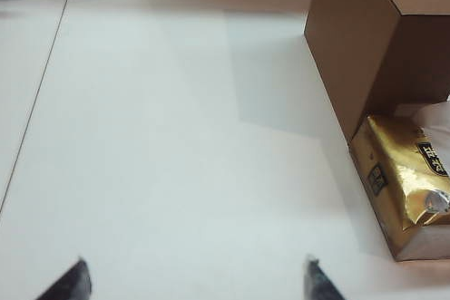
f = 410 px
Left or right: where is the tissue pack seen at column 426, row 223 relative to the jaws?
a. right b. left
a
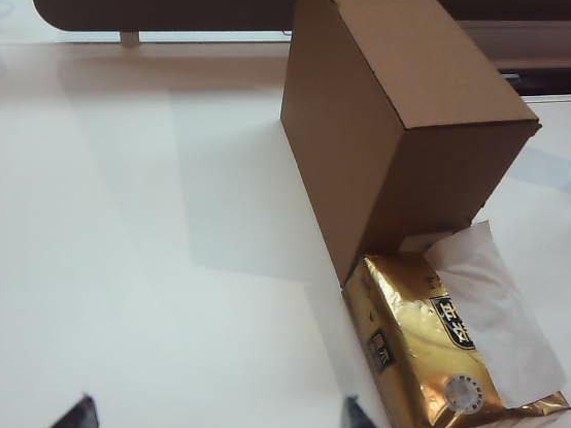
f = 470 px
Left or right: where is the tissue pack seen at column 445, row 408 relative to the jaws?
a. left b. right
b
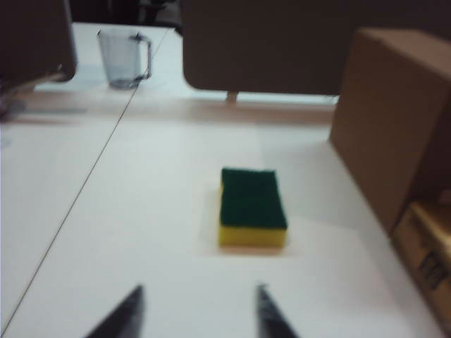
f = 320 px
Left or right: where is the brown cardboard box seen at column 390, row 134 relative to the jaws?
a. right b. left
a
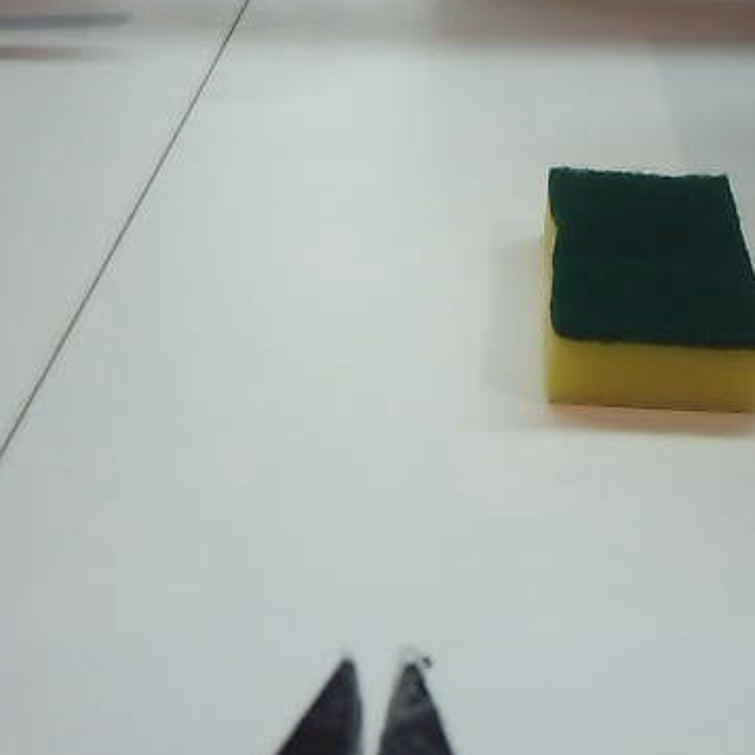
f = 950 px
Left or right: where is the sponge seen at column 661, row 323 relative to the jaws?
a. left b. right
b
